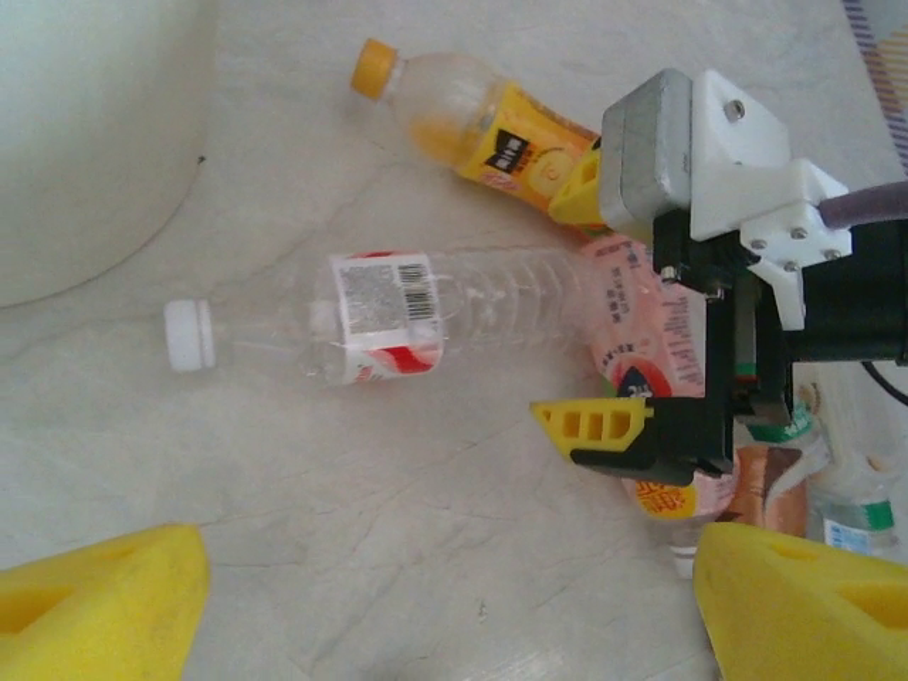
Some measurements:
### Were the photo reflected across its vertical midline, where would the white cap at (187,318) end up, left or right?
right

### To push the white cap at (187,318) off the farther of the photo's left and right edges, which side of it do I poke, left or right?
left

